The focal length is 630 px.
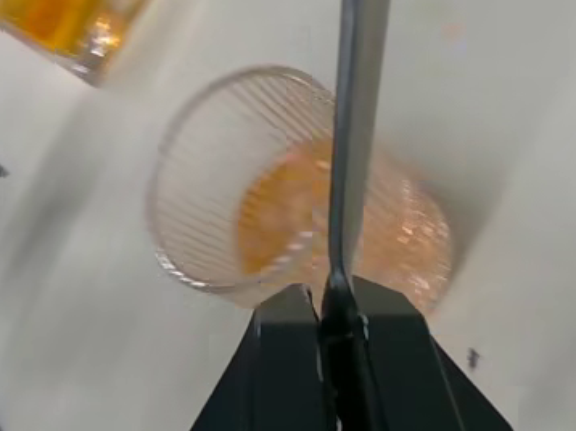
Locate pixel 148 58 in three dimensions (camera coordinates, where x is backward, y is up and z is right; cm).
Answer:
(-36.6, 9.1, -8.0)

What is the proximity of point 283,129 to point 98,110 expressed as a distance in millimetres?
206

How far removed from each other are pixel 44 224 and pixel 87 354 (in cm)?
9.3

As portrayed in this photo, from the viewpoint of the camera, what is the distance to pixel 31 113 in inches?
16.07

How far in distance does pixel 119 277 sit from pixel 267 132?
0.151m

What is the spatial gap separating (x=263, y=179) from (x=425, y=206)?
59 millimetres

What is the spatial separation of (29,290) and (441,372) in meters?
0.330

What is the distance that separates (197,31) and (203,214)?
0.558 feet

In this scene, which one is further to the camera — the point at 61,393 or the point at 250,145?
the point at 61,393

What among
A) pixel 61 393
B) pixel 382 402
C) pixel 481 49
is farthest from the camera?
pixel 61 393

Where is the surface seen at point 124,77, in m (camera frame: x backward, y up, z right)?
(-0.372, 0.081, -0.096)

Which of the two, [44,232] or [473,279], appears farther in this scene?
[44,232]

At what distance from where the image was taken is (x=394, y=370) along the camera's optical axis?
6.9 cm

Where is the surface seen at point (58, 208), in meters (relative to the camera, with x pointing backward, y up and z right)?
(-0.364, 0.005, -0.134)

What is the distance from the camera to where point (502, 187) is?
0.774 ft

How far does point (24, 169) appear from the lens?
392 millimetres

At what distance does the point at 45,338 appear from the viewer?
1.099ft

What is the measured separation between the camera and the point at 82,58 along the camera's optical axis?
370 mm

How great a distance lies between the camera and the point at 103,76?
0.382 meters

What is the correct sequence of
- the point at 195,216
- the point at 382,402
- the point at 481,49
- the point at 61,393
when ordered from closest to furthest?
1. the point at 382,402
2. the point at 195,216
3. the point at 481,49
4. the point at 61,393

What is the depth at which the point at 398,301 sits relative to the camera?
0.082 m

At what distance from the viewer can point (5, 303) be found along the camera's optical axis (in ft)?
1.187

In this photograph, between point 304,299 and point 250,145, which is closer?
point 304,299
